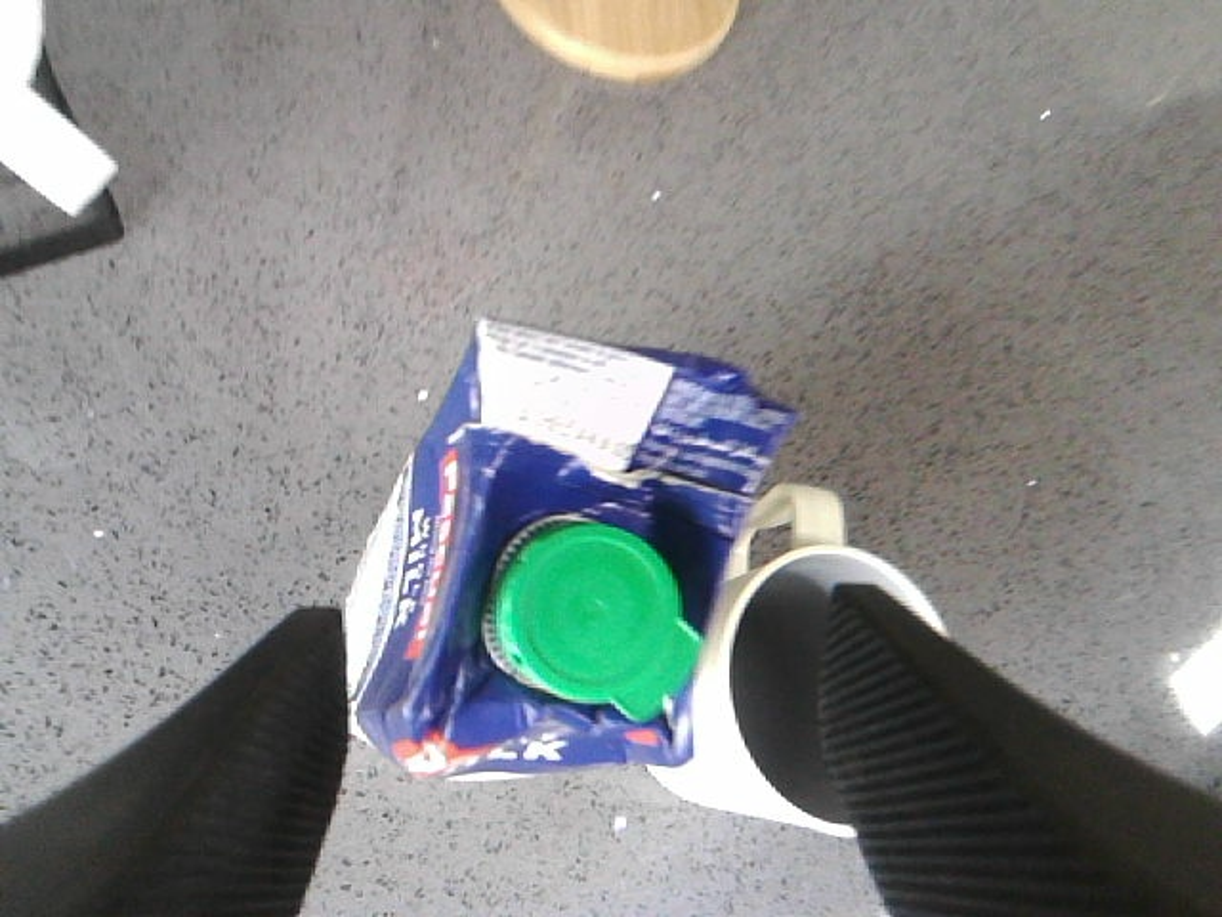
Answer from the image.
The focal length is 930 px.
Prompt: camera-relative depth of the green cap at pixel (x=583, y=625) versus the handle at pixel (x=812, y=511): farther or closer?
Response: closer

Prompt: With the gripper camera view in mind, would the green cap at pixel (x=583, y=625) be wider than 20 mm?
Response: Yep.

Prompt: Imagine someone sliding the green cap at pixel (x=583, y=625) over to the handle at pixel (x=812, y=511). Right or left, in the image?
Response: right

